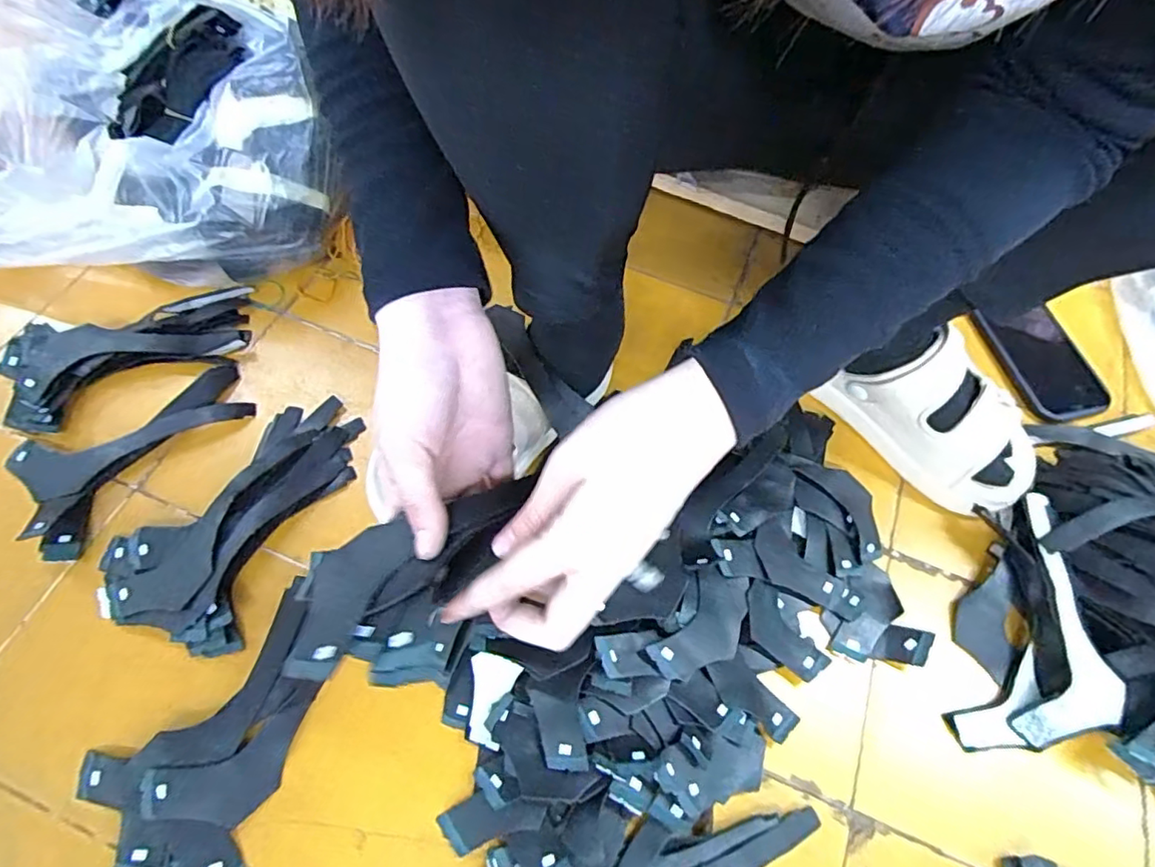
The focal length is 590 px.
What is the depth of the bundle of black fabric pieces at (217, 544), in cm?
47.7
